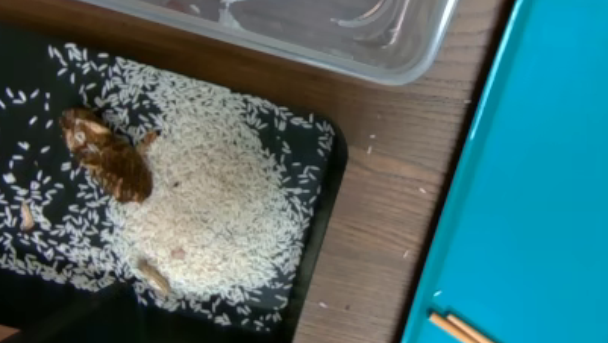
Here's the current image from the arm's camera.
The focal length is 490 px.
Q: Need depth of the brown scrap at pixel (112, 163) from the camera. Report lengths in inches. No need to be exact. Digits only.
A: 12
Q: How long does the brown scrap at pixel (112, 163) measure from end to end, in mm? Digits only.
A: 74
